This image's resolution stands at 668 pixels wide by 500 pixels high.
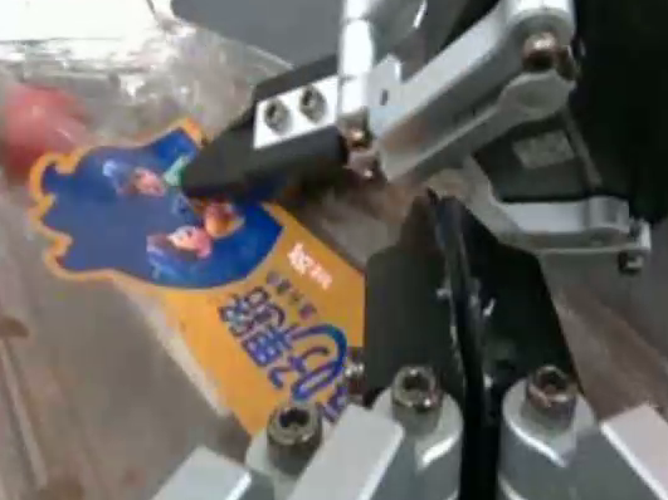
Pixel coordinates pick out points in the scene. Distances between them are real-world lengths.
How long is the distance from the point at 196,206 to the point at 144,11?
12.4 cm

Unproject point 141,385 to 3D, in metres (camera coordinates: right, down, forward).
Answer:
(-0.047, 0.025, 0.155)

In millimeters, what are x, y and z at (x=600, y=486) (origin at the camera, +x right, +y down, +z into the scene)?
(36, 24, 80)

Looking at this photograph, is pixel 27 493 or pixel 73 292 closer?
pixel 27 493

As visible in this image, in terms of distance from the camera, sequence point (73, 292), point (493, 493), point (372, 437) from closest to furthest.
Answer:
point (372, 437) → point (493, 493) → point (73, 292)

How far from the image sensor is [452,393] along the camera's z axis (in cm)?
10.0

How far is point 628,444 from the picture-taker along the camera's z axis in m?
0.076

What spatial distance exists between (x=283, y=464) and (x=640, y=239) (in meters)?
0.092

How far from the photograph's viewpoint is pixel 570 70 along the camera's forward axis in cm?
8.7

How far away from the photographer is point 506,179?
12.7cm

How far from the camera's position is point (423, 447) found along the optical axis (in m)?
0.090

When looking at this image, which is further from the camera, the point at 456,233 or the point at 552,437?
the point at 456,233

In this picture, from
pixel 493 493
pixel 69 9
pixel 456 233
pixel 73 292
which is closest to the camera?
pixel 493 493

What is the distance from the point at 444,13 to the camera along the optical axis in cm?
9.9

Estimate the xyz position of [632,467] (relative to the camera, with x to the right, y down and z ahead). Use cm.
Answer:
(3.7, 2.0, 7.3)

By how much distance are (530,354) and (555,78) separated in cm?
3.7

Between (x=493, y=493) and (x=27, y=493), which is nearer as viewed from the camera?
(x=493, y=493)

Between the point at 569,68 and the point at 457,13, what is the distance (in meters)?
0.019

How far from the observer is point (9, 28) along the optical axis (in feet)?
0.847

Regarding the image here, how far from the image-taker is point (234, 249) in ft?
0.561

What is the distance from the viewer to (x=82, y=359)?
159 millimetres

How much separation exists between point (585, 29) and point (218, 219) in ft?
0.369
